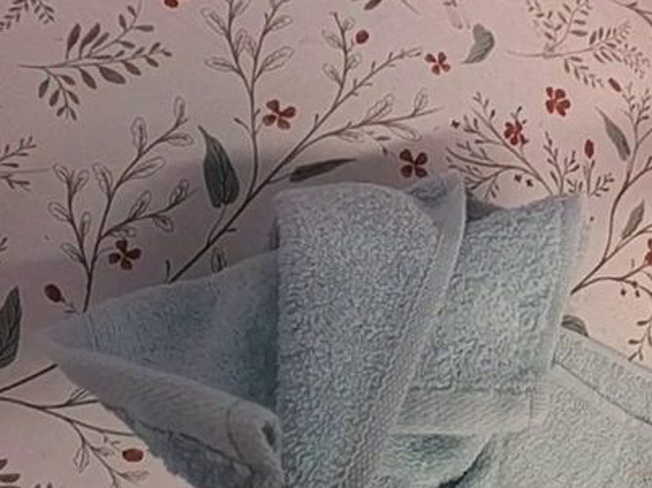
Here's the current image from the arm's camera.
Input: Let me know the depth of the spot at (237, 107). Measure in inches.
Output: 8.9 in
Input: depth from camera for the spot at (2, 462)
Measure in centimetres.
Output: 18.2 cm
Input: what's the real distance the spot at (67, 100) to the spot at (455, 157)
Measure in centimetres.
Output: 17.3 cm
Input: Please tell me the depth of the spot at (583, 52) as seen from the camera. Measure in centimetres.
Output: 27.3 cm
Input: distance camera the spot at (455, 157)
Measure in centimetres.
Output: 24.4 cm
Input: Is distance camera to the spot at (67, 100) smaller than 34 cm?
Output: Yes
